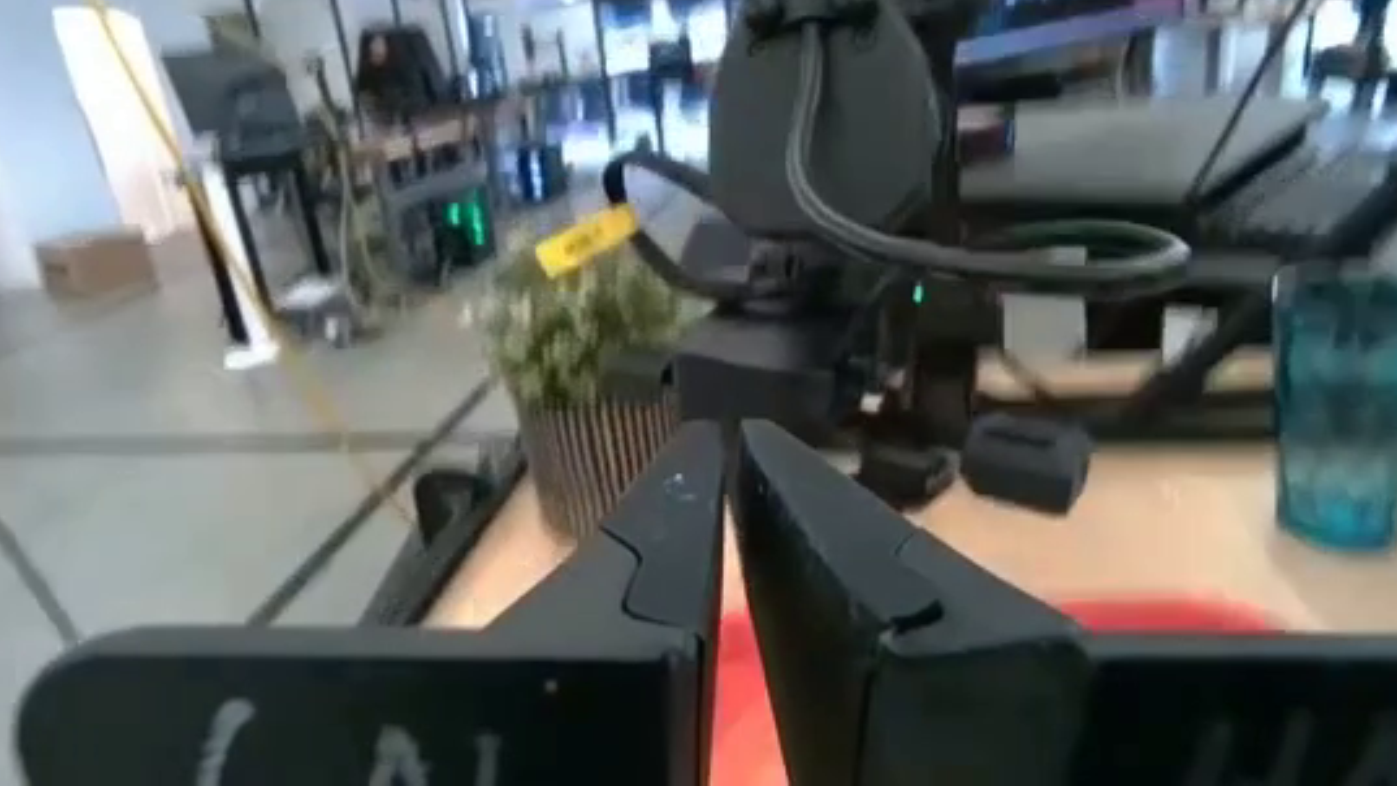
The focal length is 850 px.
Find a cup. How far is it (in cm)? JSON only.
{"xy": [1361, 407], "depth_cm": 48.2}
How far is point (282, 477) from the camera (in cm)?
286.9
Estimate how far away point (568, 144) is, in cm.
596.6
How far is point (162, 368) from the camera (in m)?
4.15
